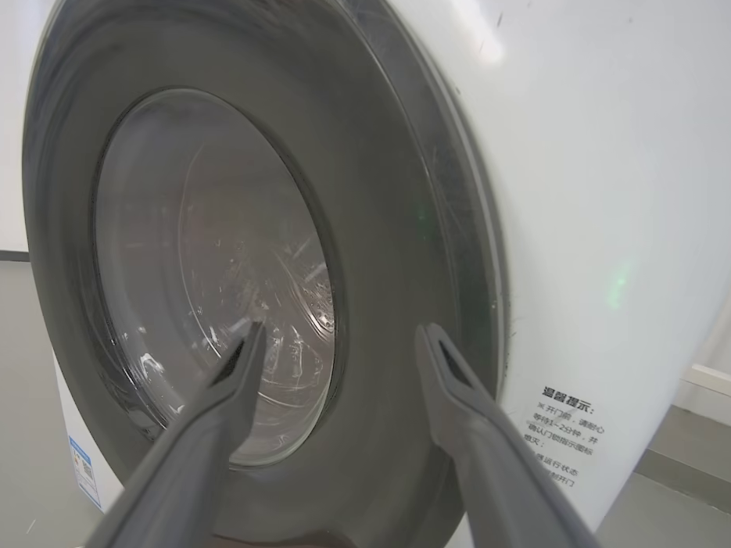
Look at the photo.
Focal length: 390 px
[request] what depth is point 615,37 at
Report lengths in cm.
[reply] About 15.7 centimetres.
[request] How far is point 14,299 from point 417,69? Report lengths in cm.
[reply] About 159.1 centimetres.
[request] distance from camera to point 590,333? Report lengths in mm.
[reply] About 179 millimetres.
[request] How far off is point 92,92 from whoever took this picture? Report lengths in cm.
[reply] About 28.9 centimetres.
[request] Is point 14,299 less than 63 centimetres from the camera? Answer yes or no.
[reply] No.
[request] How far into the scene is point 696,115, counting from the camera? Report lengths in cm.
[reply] About 15.0 centimetres.
